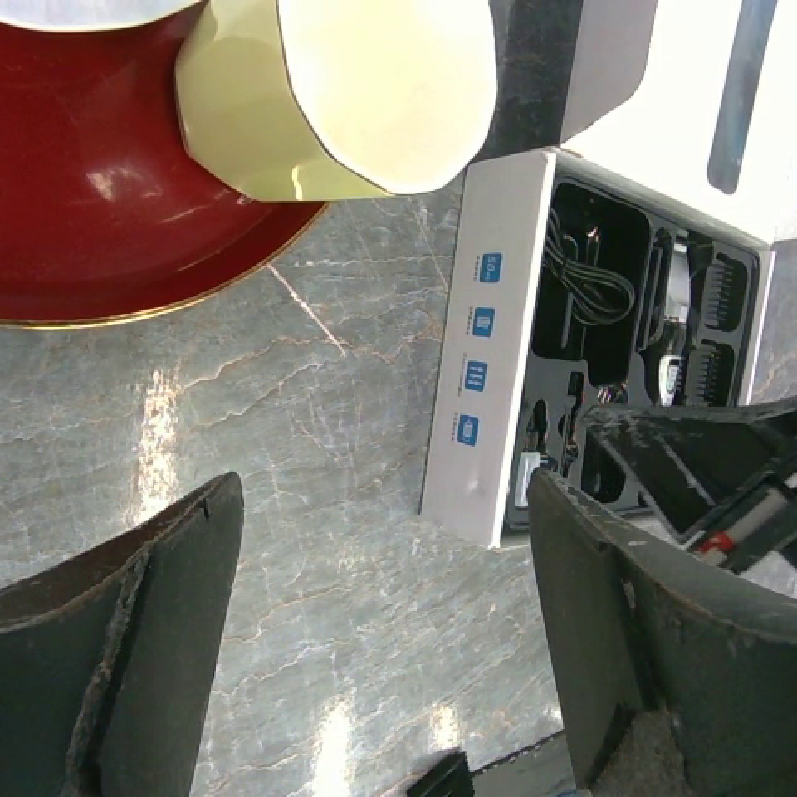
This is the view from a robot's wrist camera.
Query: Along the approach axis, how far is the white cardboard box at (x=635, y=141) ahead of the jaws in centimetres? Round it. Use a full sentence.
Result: Along the tool axis, the white cardboard box sits beyond the tool tip by 26 cm.
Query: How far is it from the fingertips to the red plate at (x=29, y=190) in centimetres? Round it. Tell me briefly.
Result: The red plate sits 18 cm from the gripper's fingertips.
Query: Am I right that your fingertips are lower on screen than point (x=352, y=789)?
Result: No.
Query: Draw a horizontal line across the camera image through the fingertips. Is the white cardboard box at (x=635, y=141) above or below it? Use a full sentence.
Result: In the camera image, the white cardboard box at (x=635, y=141) is above the fingertips.
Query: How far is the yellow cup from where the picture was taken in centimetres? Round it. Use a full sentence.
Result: The yellow cup lies at roughly 18 cm from the camera.
